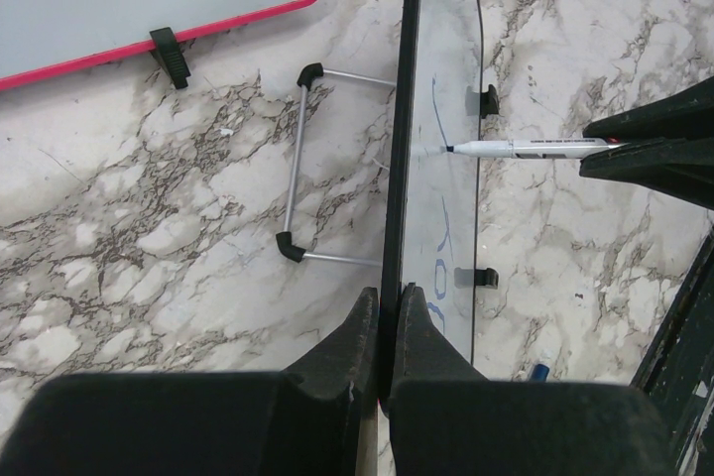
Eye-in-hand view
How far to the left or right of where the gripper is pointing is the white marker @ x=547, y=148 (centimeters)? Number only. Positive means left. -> -7.4
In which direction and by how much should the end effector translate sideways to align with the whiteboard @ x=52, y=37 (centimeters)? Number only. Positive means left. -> 20.3
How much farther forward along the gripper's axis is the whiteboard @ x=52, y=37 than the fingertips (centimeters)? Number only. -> 17.2
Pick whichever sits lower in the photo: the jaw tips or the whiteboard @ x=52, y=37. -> the jaw tips
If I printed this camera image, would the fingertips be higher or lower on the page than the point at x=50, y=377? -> higher
